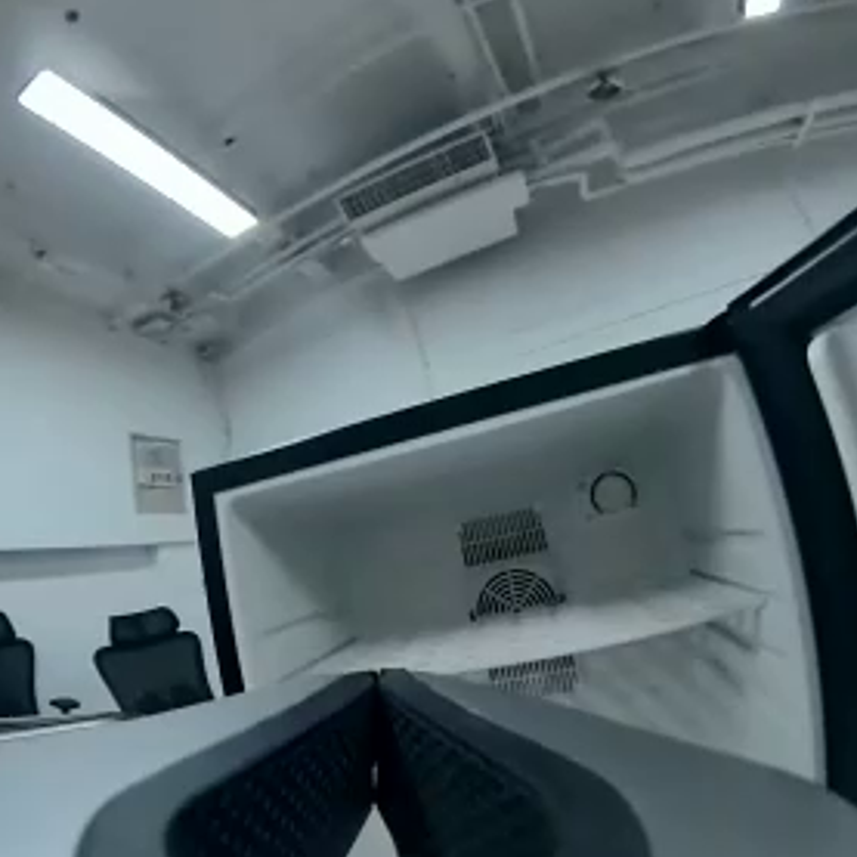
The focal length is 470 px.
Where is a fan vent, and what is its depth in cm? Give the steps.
Location: (505, 536)
Endpoints: (462, 545), (544, 529)
Span in the image = sqrt((544 - 462)^2 + (545 - 529)^2) = 84 px
Physical span ≈ 8.8 cm
Depth = focal length * physical span / span in the image = 470 * 8.8 / 84 = 49.2 cm
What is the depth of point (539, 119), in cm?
229.9
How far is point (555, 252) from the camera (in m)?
2.706
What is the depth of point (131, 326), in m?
3.151
